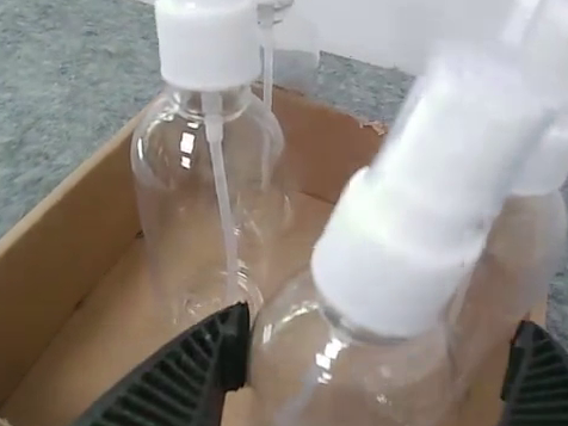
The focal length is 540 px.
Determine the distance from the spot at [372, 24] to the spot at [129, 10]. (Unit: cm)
18.9 cm
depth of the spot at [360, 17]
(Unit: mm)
412 mm
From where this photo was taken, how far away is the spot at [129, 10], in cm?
42.1 cm
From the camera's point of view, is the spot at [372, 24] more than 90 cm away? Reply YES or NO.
NO
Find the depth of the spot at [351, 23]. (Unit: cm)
41.7 cm
